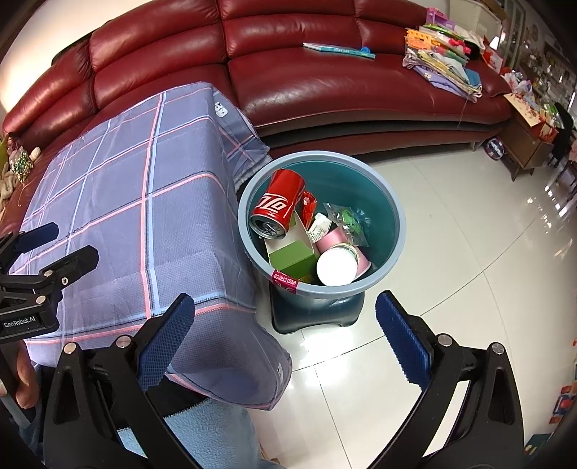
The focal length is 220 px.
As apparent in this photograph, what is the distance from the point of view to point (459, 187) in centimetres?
87.8

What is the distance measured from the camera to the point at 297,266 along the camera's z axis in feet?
0.934

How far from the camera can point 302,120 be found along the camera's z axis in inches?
22.66

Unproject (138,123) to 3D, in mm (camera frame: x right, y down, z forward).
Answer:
(-320, -239, 362)

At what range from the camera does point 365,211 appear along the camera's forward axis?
382mm

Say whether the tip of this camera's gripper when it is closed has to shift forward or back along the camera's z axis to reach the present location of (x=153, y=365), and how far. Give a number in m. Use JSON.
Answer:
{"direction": "back", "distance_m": 0.068}

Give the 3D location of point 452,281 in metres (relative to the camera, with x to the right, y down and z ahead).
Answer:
(0.633, 0.186, 0.647)

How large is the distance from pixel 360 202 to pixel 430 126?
0.732 metres

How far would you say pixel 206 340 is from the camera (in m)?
0.165

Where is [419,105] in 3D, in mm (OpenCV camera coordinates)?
(499, -473, 610)

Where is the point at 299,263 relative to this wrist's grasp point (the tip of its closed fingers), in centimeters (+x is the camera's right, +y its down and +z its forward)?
(1.7, 0.4, 15.4)

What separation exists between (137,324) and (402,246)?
0.320m

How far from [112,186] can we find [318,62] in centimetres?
75.6

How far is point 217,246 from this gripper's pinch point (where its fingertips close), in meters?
0.115

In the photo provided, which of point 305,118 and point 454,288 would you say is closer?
point 305,118

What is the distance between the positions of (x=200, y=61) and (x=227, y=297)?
1.050 m

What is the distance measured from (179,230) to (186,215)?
20 mm

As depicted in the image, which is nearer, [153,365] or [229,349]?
[153,365]

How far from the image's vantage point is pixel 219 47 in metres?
0.716

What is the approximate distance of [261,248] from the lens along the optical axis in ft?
1.016

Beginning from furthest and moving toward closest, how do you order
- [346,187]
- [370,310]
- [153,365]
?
[370,310] → [346,187] → [153,365]

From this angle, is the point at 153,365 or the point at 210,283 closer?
the point at 153,365

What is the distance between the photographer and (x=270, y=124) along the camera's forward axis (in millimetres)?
554

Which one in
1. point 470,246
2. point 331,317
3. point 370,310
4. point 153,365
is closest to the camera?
point 153,365

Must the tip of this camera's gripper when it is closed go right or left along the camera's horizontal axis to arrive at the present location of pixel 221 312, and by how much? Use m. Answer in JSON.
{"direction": "left", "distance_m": 0.057}

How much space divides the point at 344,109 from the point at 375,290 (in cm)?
58.1

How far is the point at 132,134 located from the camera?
34.1 centimetres
